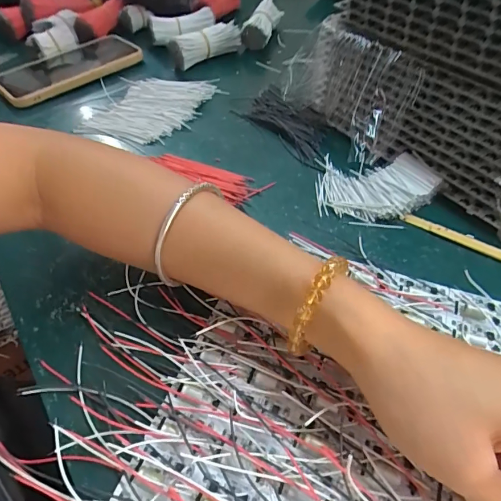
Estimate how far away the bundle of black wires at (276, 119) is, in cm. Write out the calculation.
Edges: (247, 102), (322, 157)
Real size ≈ 9.2 cm
Size in pixels = √((322 - 247)² + (157 - 102)²) = 93 px
Focal length ≈ 400 px
Distance = focal length × real size / size in pixels = 400 × 9.2 / 93 = 39.6 cm
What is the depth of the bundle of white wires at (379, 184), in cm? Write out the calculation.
Edges: (315, 187), (441, 182)
Real size ≈ 10.3 cm
Size in pixels = √((441 - 315)² + (187 - 182)²) = 126 px
Distance = focal length × real size / size in pixels = 400 × 10.3 / 126 = 32.7 cm
